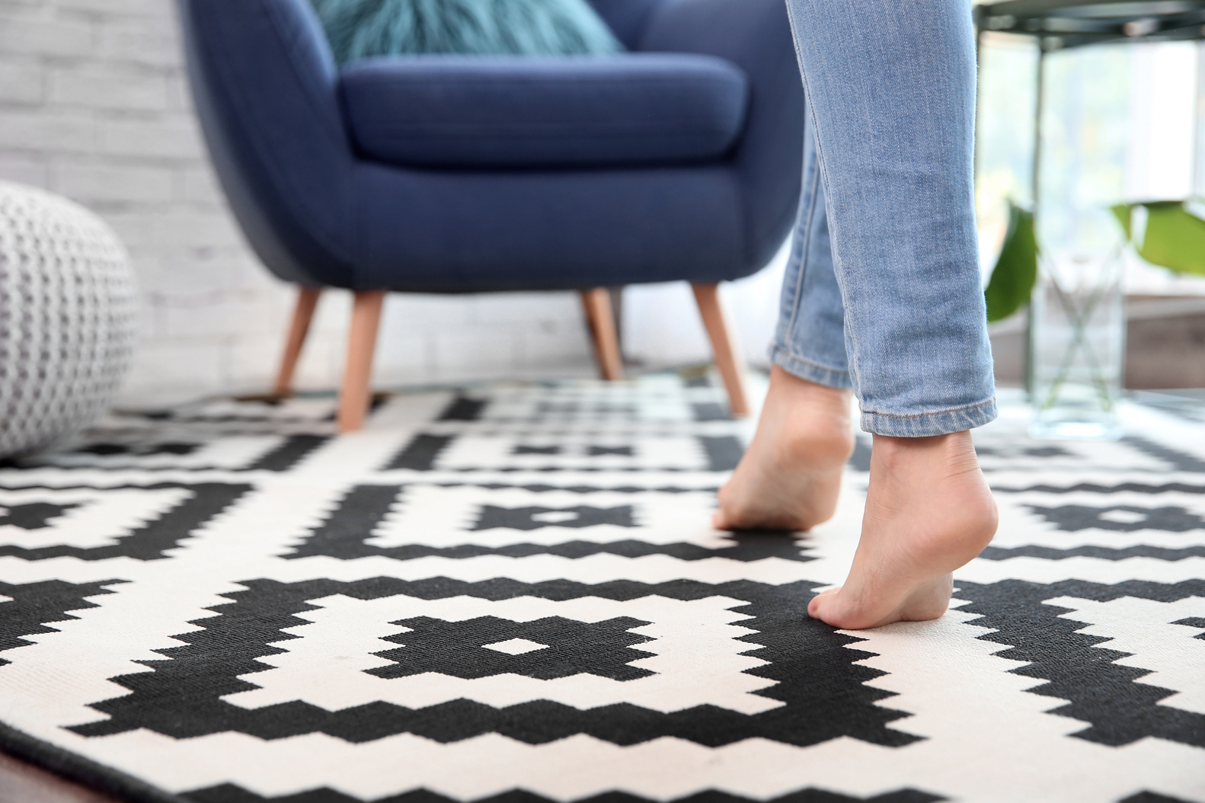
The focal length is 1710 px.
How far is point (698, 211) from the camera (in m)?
2.26
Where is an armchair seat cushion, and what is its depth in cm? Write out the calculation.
Position in the image: (542, 111)
Edges: (343, 107), (745, 107)
Apparent size = 745 - 343 = 402 px
Real size ≈ 51.2 cm
Depth = focal length × real size / apparent size = 1710 × 51.2 / 402 = 217.8 cm
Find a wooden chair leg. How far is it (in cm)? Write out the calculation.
Position in the image: (359, 359)
Edges: (348, 430), (370, 291)
Apparent size = √((370 - 348)² + (430 - 291)²) = 141 px
Real size ≈ 18.6 cm
Depth = focal length × real size / apparent size = 1710 × 18.6 / 141 = 225.6 cm
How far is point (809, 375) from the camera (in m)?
1.42
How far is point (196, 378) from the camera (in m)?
2.83
